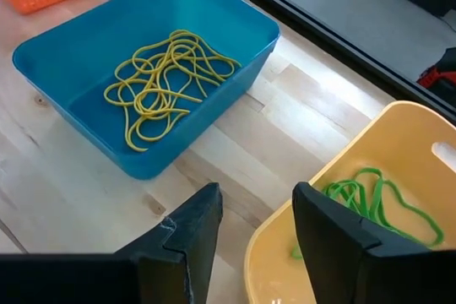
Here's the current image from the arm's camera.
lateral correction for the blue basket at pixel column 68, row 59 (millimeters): 149 left
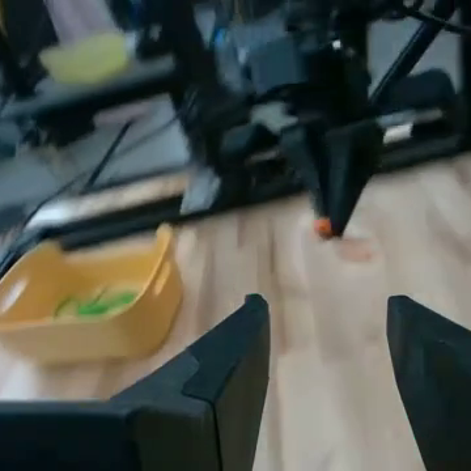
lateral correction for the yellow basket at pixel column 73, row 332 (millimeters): 223 left
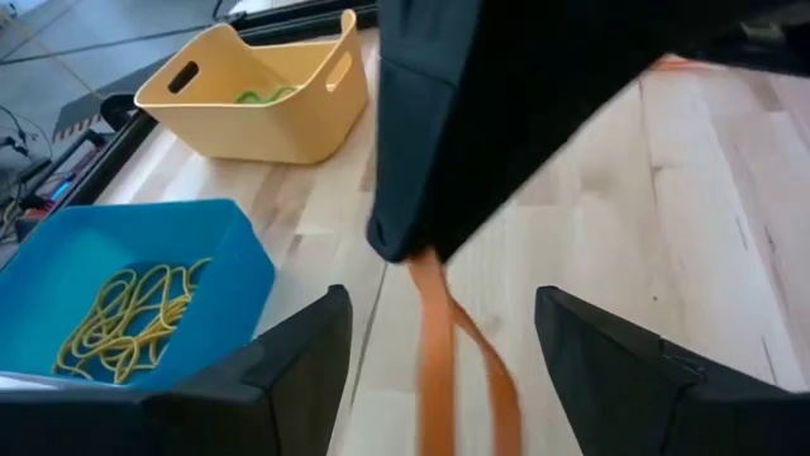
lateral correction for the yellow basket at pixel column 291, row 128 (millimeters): 107 left
